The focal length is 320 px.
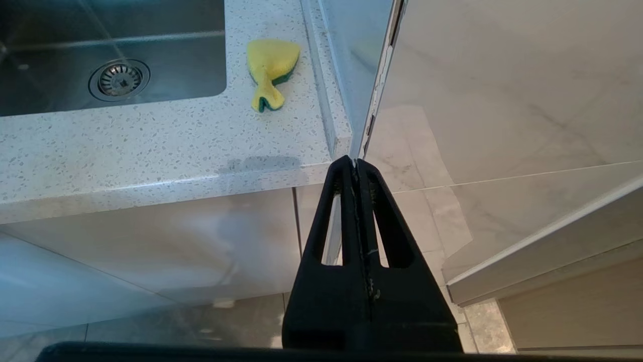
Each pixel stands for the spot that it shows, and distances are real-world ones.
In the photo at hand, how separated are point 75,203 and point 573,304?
910mm

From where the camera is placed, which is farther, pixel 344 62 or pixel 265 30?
pixel 265 30

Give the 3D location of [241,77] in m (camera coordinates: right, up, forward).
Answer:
(-0.089, 0.119, 0.363)

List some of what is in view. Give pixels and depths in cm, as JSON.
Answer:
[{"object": "yellow-green sponge", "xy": [271, 66], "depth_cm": 34.7}]

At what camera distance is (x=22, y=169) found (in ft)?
0.99

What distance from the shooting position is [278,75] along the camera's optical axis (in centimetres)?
35.2

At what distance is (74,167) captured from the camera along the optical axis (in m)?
0.30

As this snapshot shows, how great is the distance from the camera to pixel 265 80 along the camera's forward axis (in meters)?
0.34

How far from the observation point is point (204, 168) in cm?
31.0

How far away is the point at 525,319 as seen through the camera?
0.87 metres

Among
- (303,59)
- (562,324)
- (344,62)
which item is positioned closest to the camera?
(344,62)

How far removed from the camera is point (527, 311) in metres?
0.85

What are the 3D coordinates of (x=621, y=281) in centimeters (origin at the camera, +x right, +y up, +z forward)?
(54.4, -17.7, 57.8)

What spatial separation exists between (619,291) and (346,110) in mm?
651

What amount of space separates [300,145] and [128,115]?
18.1 centimetres

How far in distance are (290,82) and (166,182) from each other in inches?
6.62

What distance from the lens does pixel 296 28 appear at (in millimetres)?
399

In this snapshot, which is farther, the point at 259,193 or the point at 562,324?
the point at 562,324
